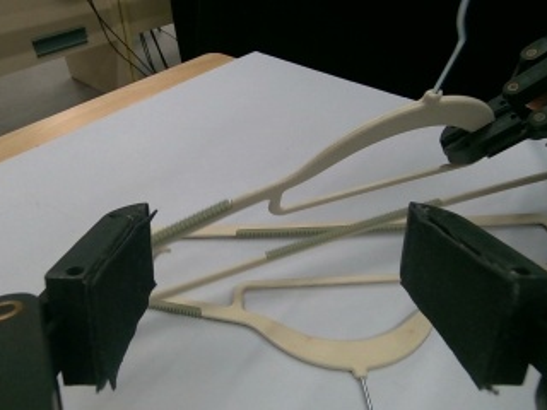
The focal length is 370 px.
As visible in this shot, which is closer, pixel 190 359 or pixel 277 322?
pixel 190 359

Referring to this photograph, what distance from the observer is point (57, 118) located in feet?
1.59

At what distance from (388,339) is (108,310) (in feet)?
0.73

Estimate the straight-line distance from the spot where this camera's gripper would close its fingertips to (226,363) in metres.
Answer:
0.16

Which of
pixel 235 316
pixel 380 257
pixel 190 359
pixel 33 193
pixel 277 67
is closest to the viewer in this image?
pixel 190 359

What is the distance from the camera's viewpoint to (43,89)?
70.48 inches

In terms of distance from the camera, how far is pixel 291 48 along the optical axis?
121.7 cm

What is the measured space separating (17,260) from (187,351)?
166 millimetres

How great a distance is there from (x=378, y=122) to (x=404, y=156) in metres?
0.24

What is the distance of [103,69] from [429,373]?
73.73 inches

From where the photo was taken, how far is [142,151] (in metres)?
0.41

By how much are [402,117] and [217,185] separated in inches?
8.41

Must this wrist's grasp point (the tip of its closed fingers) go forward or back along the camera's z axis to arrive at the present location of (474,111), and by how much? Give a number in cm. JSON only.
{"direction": "forward", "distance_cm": 9.9}

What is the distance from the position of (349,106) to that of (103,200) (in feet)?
1.09

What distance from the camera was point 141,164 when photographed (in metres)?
0.39

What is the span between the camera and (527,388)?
0.786 ft

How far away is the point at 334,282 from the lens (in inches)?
11.32

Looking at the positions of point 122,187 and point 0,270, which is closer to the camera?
point 0,270

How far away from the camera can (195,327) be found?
0.25 metres

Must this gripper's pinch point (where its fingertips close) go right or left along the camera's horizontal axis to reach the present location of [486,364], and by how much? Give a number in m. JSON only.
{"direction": "right", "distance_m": 0.042}

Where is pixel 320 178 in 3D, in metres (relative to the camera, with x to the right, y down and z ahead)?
(0.047, -0.027, 0.386)

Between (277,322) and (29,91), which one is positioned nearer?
(277,322)

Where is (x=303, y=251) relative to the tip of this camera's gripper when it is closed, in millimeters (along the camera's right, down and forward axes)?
(25, 32, 199)

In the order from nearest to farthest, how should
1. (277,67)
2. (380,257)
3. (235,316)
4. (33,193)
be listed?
1. (235,316)
2. (380,257)
3. (33,193)
4. (277,67)

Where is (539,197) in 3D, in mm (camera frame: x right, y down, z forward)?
(255, -7, 381)

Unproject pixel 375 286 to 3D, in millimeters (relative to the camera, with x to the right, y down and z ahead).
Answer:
(76, 62, 290)

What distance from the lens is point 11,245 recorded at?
294mm
